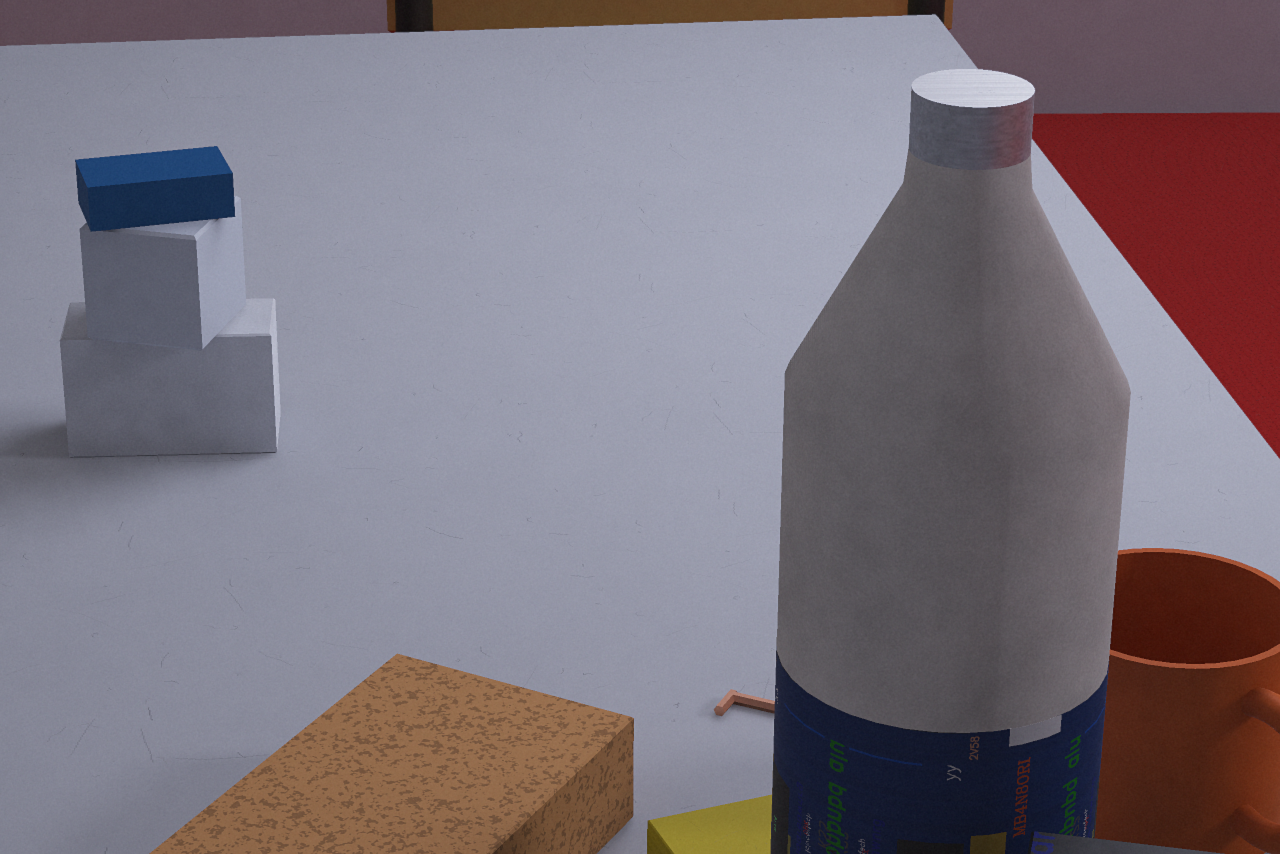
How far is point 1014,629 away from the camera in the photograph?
745mm

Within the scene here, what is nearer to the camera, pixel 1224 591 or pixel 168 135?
pixel 1224 591

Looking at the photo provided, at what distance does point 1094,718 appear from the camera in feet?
2.554

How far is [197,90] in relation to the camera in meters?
1.711

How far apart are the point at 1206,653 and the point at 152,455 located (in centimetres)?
47.0

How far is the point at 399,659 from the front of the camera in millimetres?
1024

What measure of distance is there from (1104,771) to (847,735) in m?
0.228

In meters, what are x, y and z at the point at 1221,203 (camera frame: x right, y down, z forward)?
(0.707, -0.272, 3.632)

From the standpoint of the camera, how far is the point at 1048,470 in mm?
729

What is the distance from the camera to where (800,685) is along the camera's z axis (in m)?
0.776

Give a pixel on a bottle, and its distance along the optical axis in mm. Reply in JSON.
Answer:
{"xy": [948, 514], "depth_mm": 729}

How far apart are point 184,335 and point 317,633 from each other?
16.7cm

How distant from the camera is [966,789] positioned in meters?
0.762

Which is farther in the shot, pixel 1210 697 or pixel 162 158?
pixel 162 158

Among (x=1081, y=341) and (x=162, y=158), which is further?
(x=162, y=158)

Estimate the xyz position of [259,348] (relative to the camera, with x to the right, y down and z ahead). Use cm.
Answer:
(-15.9, -3.3, 124.6)

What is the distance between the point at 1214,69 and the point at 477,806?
10.320 feet

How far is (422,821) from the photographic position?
930mm
